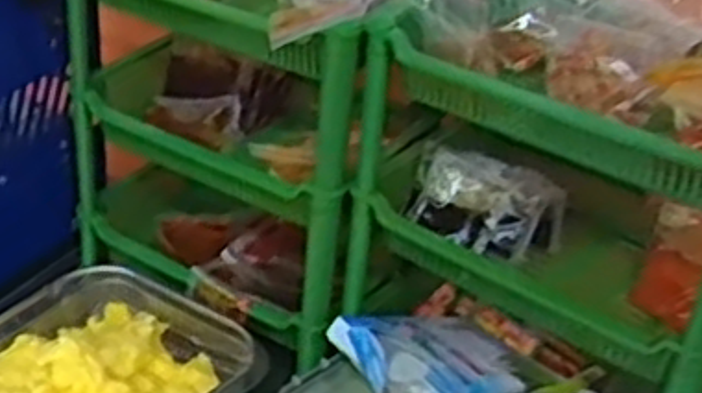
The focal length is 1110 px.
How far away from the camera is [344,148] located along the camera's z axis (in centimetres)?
88.0

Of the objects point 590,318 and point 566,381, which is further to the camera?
point 566,381

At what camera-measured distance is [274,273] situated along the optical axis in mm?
1047

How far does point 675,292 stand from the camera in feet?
2.792

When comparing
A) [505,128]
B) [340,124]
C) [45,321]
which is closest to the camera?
[505,128]

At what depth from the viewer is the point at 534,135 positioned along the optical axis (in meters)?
0.756

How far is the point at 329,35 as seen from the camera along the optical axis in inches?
32.08

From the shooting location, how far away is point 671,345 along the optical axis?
74.5 cm

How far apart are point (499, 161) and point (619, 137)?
0.618ft

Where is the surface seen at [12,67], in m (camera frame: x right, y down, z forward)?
(-0.305, -0.118, 0.977)

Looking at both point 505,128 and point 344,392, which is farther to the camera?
point 344,392

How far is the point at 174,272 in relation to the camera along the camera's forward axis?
101.1 centimetres

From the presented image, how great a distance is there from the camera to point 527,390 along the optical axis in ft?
2.966

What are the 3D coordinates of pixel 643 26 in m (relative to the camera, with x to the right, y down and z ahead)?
(0.196, -0.115, 0.803)

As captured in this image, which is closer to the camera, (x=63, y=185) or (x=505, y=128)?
(x=505, y=128)

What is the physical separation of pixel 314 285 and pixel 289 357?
8.4cm

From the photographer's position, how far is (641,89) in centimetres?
77.5

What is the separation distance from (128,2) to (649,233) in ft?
1.524

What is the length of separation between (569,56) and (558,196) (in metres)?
0.129

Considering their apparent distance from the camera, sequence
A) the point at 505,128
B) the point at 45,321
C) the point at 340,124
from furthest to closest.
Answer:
the point at 45,321, the point at 340,124, the point at 505,128

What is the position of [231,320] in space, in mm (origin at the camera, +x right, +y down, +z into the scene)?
(-105, 110, 978)

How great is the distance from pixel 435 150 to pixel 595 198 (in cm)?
12.7

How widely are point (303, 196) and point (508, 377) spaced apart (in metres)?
0.219
